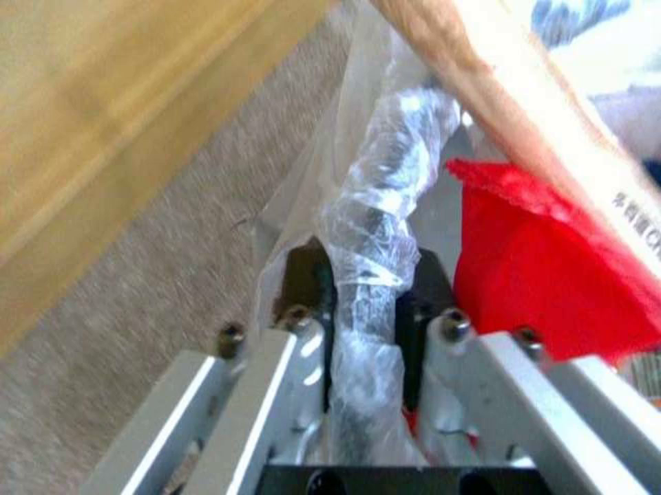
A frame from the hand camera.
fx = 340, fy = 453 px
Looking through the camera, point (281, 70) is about 36.5 centimeters away.
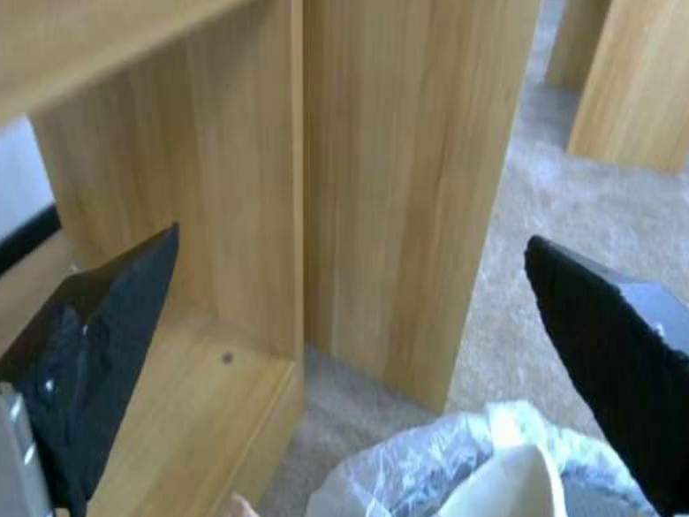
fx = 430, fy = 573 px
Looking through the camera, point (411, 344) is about 53.1 centimeters away.
